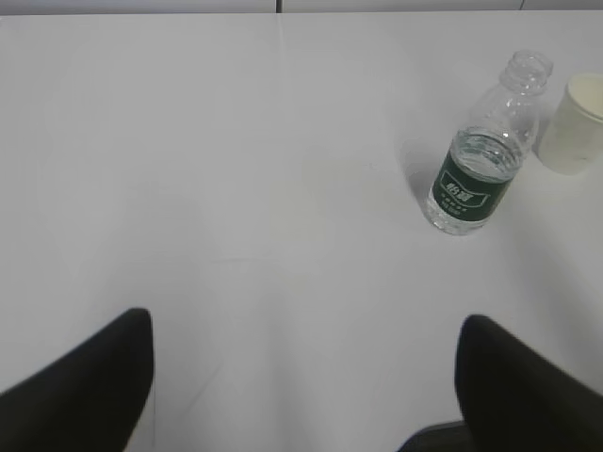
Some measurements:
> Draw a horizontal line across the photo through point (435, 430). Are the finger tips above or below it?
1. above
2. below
1
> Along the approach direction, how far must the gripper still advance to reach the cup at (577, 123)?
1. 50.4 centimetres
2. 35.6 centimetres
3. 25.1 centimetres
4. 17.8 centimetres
2
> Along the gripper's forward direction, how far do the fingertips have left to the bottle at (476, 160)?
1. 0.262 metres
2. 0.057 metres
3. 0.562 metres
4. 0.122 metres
1
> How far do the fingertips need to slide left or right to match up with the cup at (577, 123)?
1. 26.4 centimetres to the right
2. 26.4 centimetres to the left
1
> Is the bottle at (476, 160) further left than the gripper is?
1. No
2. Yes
1
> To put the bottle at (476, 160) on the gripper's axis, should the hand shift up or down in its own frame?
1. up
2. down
2
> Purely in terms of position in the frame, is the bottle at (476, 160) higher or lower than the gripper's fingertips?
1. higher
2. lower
1
